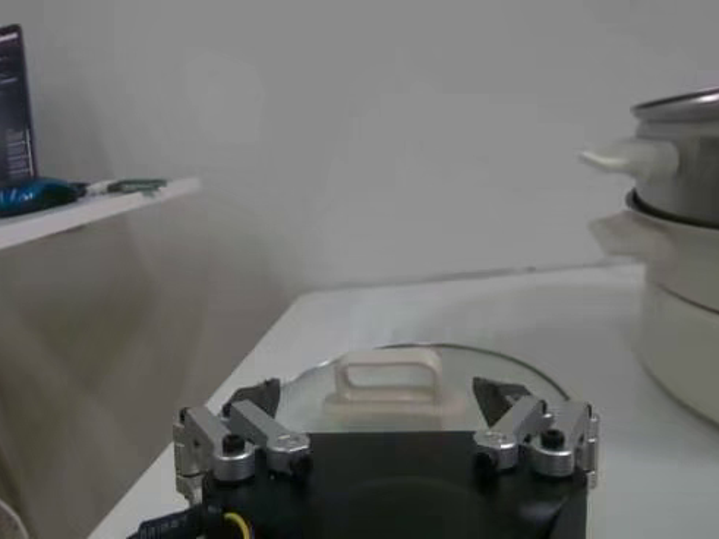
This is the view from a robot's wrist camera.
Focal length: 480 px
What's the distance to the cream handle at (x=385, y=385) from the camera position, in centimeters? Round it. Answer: 38 centimeters from the camera.
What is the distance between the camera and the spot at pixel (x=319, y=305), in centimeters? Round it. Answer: Close to 70 centimeters.
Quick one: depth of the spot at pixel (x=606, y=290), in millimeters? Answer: 590 millimeters or so.
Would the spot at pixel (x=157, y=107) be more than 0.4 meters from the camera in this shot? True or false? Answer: True
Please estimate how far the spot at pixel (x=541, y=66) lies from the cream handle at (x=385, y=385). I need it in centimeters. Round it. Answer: Around 47 centimeters, point to point.
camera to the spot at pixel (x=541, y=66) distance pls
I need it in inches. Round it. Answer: Somewhere near 24 inches.
